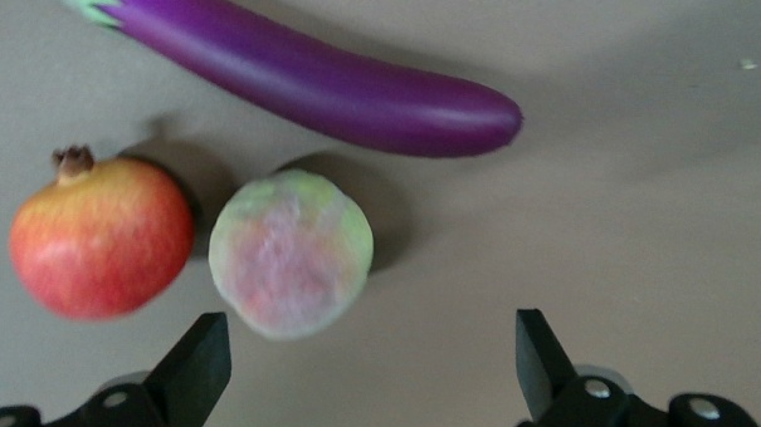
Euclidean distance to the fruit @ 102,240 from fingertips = 5.2 in
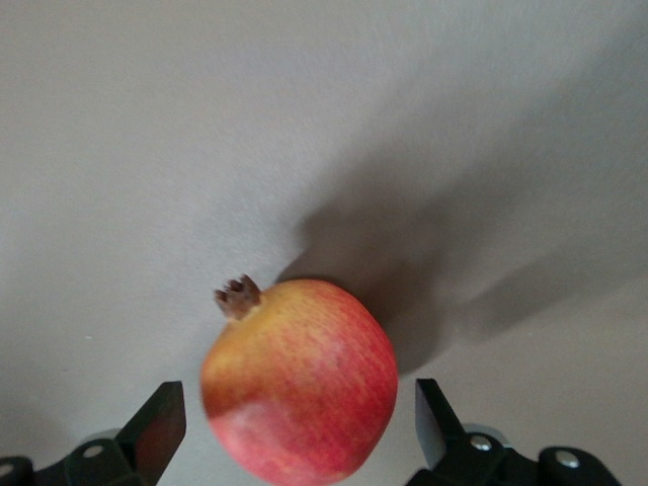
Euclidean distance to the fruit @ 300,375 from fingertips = 1.6 in
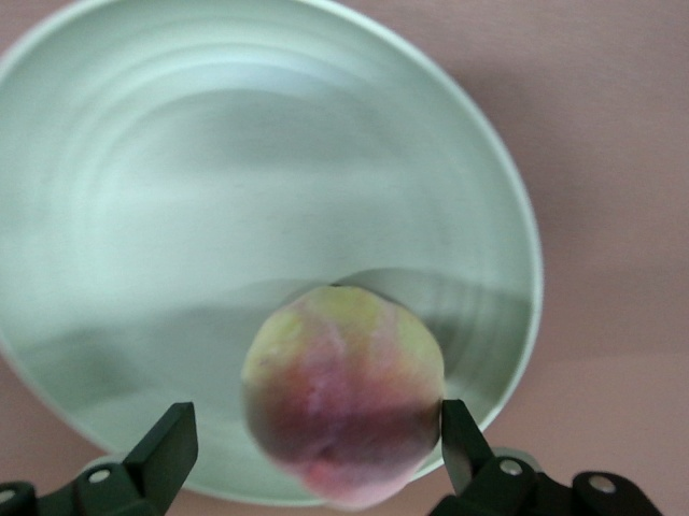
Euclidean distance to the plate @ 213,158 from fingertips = 4.2 in
